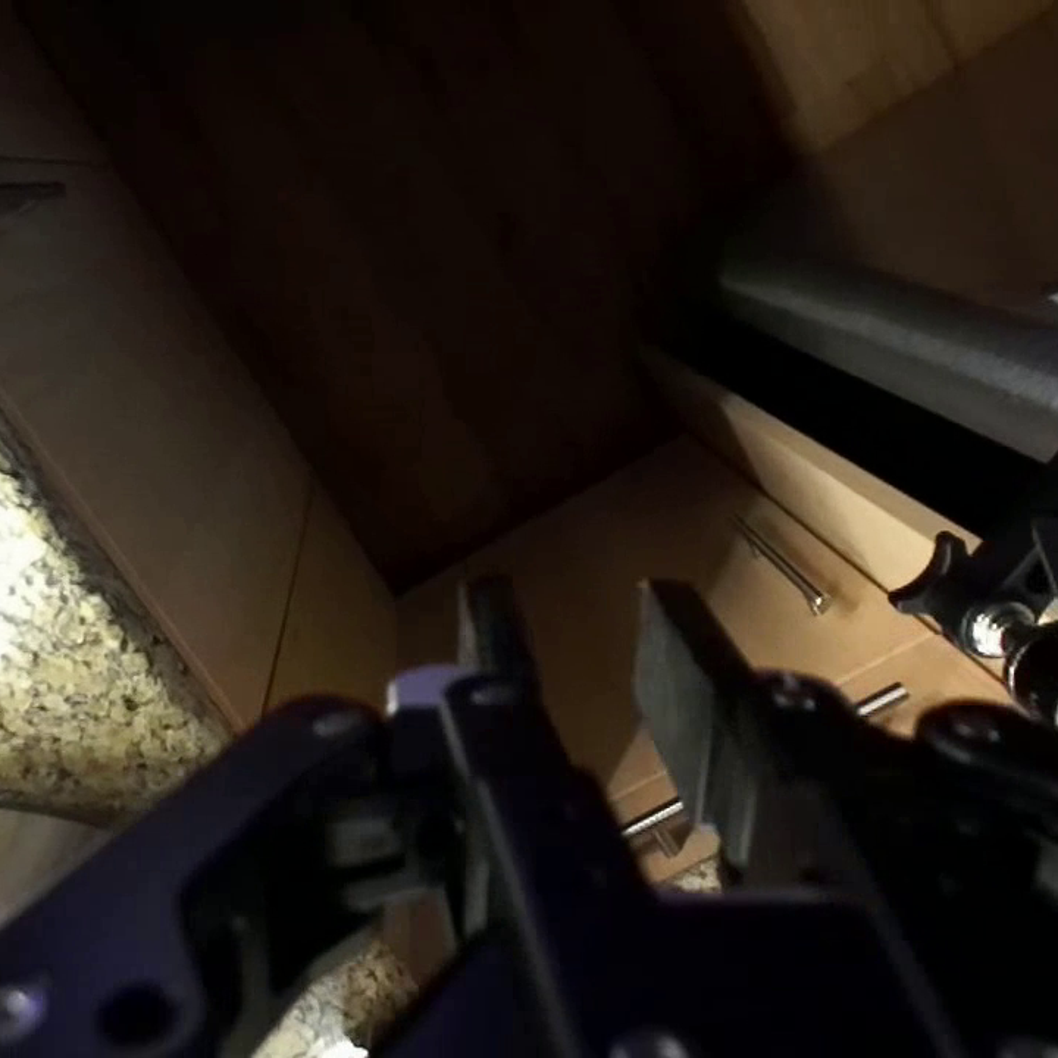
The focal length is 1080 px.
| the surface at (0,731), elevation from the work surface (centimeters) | 0.0 |
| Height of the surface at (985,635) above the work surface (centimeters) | 15.3 |
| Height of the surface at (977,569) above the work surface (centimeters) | 14.2 |
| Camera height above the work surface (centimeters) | 48.4 |
